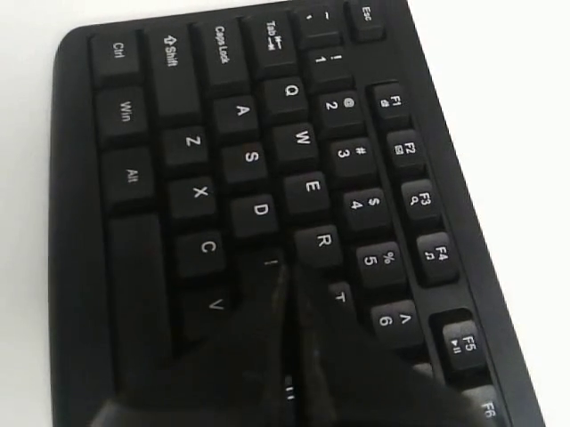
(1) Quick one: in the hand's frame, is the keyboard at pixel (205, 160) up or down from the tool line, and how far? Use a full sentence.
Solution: The up/down offset of the keyboard at pixel (205, 160) from the tool axis, in the gripper's frame, is 3.3 centimeters up.
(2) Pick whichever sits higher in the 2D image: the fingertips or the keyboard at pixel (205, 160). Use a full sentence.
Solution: The keyboard at pixel (205, 160) is higher in the 2D image.
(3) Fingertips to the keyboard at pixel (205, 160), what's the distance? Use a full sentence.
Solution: The keyboard is located 6.1 centimeters from the end effector's fingertips.
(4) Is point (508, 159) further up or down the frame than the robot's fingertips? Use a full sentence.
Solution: In the frame, point (508, 159) appears further up.
